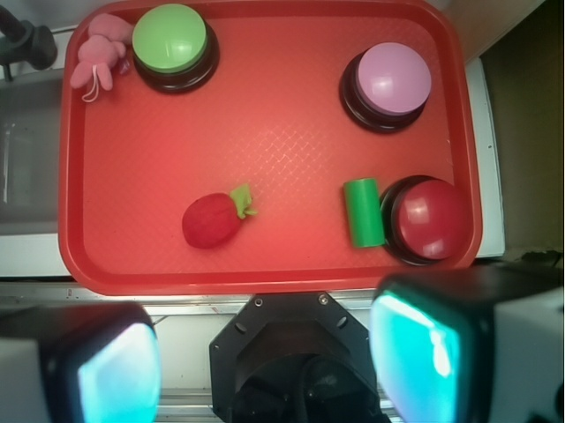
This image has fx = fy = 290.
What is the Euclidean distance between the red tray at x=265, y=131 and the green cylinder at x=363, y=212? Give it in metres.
approx 0.125 m

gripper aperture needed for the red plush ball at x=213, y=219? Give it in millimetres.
My estimate is 53 mm.

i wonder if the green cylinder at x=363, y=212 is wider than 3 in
No

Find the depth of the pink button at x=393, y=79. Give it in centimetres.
The camera is 26.7 cm from the pink button at x=393, y=79.

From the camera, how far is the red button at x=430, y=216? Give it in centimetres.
25.3 cm, roughly.

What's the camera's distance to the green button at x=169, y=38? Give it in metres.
It's about 0.262 m away.

